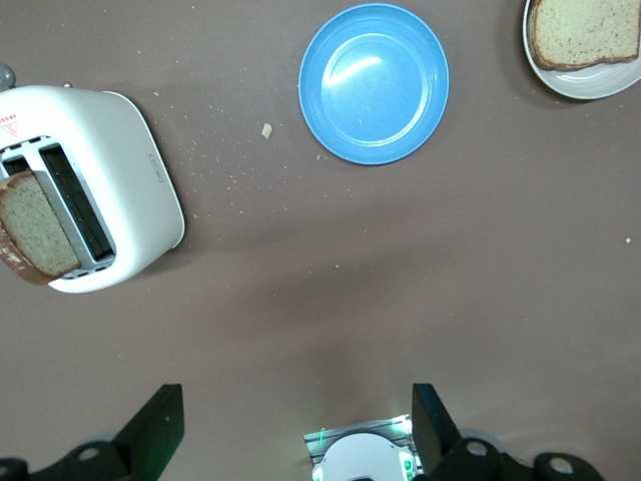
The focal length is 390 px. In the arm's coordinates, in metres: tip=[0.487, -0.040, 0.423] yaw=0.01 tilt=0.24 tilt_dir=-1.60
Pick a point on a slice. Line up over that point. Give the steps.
Slice: pixel (36, 250)
Spot straight below the gripper: (318, 193)
Error right in the picture ~ -0.271 m
Error up in the picture ~ -0.006 m
Picture right, in the arm's axes = (cos(yaw), sin(yaw)) = (cos(0.01), sin(0.01)) = (1.000, 0.010)
Picture up, in the arm's axes = (-sin(yaw), cos(yaw)) = (-0.010, 1.000)
Move = error right * picture right + error up * picture up = -0.271 * (1.000, 0.010) + (-0.006) * (-0.010, 1.000) = (-0.271, -0.009) m
New position = tip + move = (0.487, -0.040) + (-0.271, -0.009) = (0.216, -0.049) m
Distance to move = sqrt((-0.271)**2 + (-0.009)**2) = 0.271 m
Already lined up (within 0.02 m)? 0.271 >= 0.02, so no
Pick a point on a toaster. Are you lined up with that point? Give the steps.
Toaster: pixel (85, 140)
Spot straight below the gripper: (318, 193)
Error right in the picture ~ -0.235 m
Error up in the picture ~ 0.092 m
Picture right, in the arm's axes = (cos(yaw), sin(yaw)) = (cos(0.01), sin(0.01)) = (1.000, 0.010)
Picture up, in the arm's axes = (-sin(yaw), cos(yaw)) = (-0.010, 1.000)
Move = error right * picture right + error up * picture up = -0.235 * (1.000, 0.010) + 0.092 * (-0.010, 1.000) = (-0.236, 0.090) m
New position = tip + move = (0.487, -0.040) + (-0.236, 0.090) = (0.251, 0.050) m
Distance to move = sqrt((-0.236)**2 + 0.090**2) = 0.253 m
Lined up (within 0.02 m)? 0.253 >= 0.02, so no
